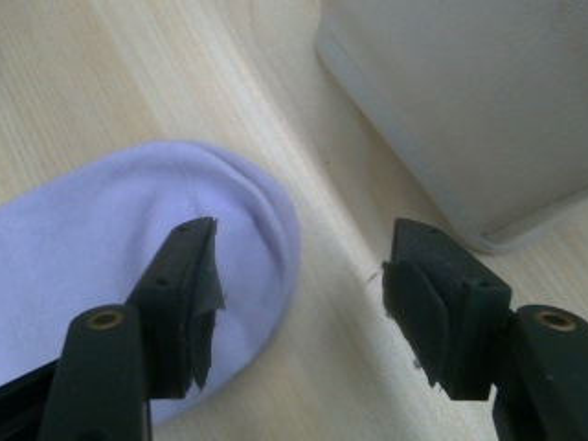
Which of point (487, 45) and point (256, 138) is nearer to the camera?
point (487, 45)

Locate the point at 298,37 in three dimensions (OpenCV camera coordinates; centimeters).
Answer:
(0.1, -7.2, 15.8)

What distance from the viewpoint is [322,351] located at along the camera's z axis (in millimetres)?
128

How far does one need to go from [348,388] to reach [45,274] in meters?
0.103

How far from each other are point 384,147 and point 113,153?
9.6cm

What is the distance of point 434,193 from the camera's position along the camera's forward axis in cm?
13.8

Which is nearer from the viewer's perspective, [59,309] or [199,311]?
[199,311]

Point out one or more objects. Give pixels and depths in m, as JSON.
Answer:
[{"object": "white wall", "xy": [500, 101], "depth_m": 0.094}]

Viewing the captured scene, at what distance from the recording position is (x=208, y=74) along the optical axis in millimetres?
152

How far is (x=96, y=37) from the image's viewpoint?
15.4 centimetres

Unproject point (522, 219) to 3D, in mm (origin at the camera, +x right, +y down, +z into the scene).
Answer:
(61, 0, 111)

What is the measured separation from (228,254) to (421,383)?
0.240 ft

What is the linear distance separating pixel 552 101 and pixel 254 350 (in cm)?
10.1

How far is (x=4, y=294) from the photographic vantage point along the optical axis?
12.1 centimetres

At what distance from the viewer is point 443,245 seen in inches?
3.36

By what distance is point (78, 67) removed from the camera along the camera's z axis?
0.151 metres

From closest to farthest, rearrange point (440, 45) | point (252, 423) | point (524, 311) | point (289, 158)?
point (524, 311)
point (440, 45)
point (252, 423)
point (289, 158)

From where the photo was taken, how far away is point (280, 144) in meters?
0.146
